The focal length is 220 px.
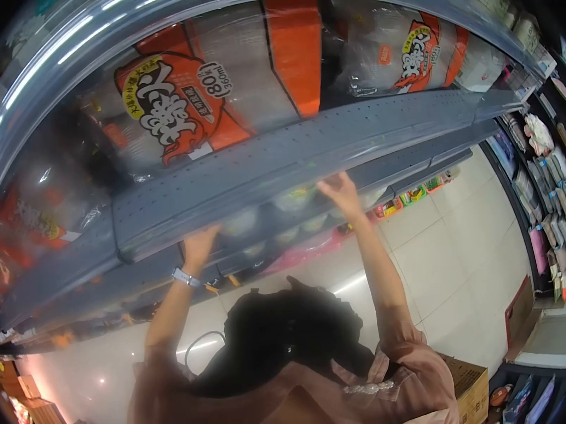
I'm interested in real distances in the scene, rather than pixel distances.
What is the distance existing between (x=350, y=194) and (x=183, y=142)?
13.69 inches

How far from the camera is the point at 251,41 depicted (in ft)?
0.63

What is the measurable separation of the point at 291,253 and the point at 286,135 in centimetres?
87.9

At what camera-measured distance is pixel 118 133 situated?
0.687 feet

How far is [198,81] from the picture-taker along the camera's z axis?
204 mm

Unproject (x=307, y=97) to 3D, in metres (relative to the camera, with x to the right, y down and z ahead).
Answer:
(0.035, -0.165, 0.281)

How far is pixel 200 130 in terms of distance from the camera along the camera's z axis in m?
0.26

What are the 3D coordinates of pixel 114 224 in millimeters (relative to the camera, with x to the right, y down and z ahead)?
(-293, 18, 294)

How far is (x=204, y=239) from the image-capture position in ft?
1.37

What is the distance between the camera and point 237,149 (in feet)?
1.09

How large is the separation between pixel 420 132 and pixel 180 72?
1.411 feet

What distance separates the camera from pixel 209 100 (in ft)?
0.76

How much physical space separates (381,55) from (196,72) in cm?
28.8

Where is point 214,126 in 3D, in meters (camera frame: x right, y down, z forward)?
(-0.091, -0.114, 0.263)

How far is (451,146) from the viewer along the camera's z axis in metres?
0.75

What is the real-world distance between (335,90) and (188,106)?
0.902ft

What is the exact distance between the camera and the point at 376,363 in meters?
0.19
